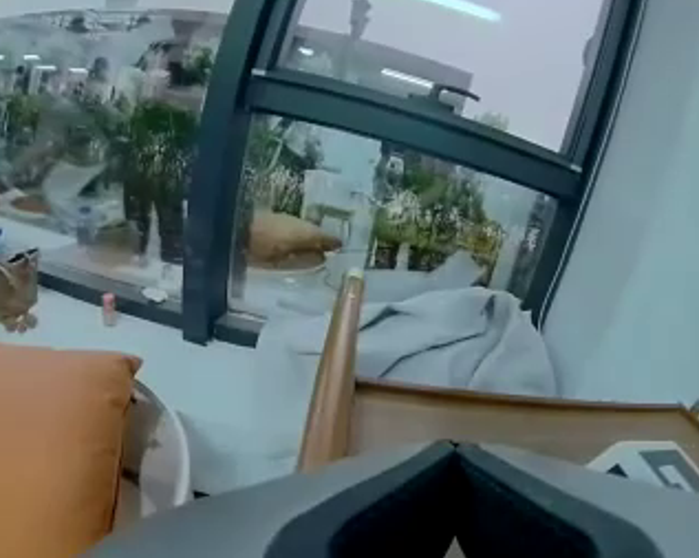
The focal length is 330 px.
From this vantage point, how far off is the panel at column 547, row 426?
A) 74.4 centimetres
B) 38.1 centimetres
=> B) 38.1 centimetres
Say which is nearer to the lens: the spot at pixel column 360, row 464 or the spot at pixel column 636, row 215.
A) the spot at pixel column 636, row 215
B) the spot at pixel column 360, row 464
=> B) the spot at pixel column 360, row 464
Can you tell how far the spot at pixel column 345, row 5 is from the camera?
A) 36.1 centimetres
B) 18.8 centimetres
C) 69.0 centimetres
=> C) 69.0 centimetres
In this picture, how far from the camera is the spot at pixel column 188, row 431?
A) 68.3 centimetres
B) 38.3 centimetres
=> A) 68.3 centimetres
Depth to the spot at pixel column 598, row 389, please.
A) 59.8 centimetres
B) 113.1 centimetres
C) 214.0 centimetres
=> A) 59.8 centimetres
